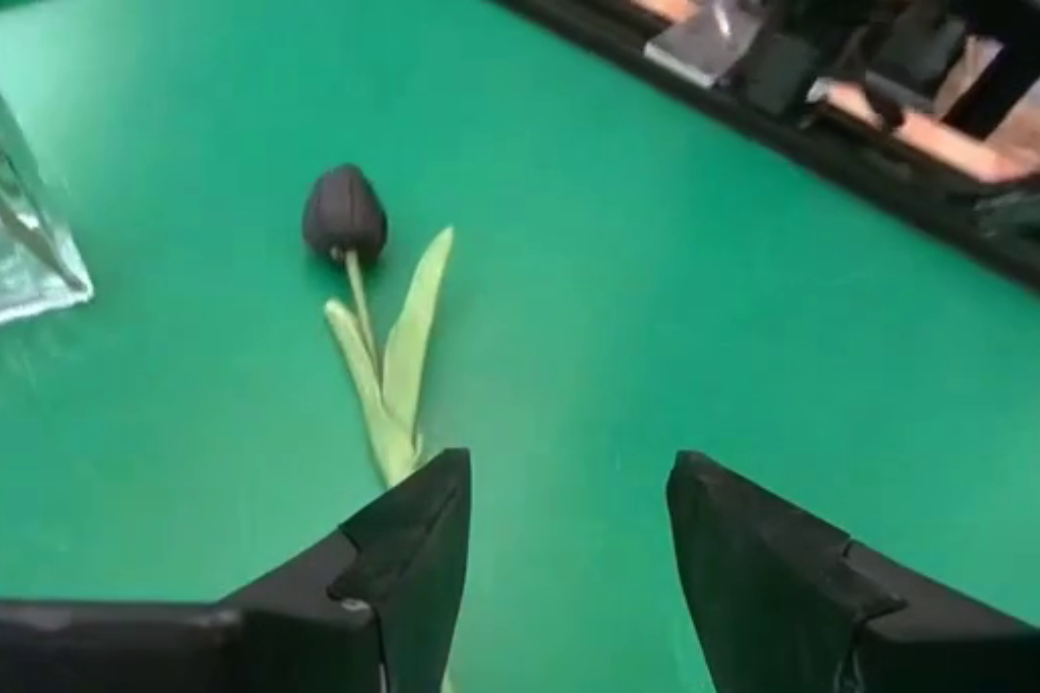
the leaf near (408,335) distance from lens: 9.6 inches.
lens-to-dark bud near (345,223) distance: 10.0 inches.
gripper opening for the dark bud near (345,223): 1.2 inches.
